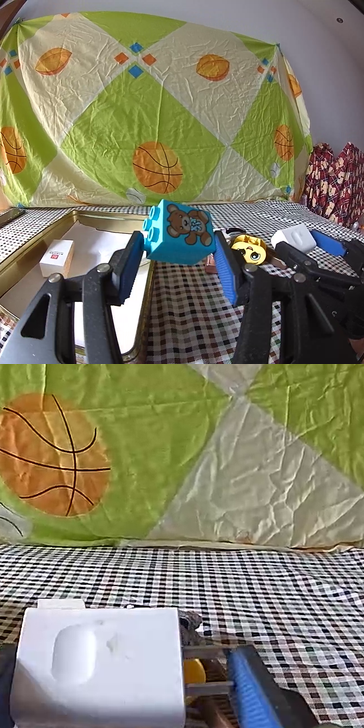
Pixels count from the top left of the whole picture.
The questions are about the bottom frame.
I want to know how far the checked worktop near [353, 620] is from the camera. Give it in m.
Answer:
0.367
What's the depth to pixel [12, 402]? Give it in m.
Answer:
0.456
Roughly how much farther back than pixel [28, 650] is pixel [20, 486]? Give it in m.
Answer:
0.382
